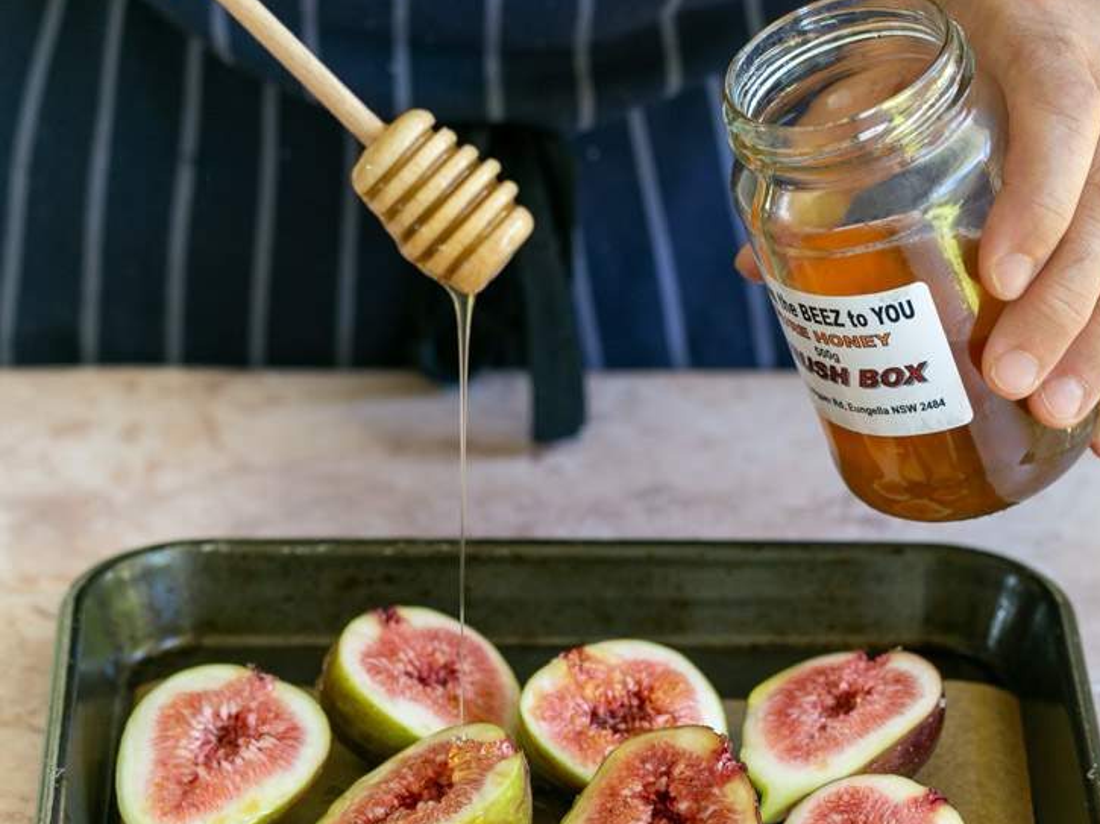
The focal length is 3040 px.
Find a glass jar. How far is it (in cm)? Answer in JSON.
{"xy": [885, 248], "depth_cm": 77.1}
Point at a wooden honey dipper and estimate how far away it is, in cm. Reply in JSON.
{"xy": [401, 160], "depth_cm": 79.0}
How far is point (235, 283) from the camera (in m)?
1.081
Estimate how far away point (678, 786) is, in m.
0.820
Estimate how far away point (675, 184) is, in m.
1.063
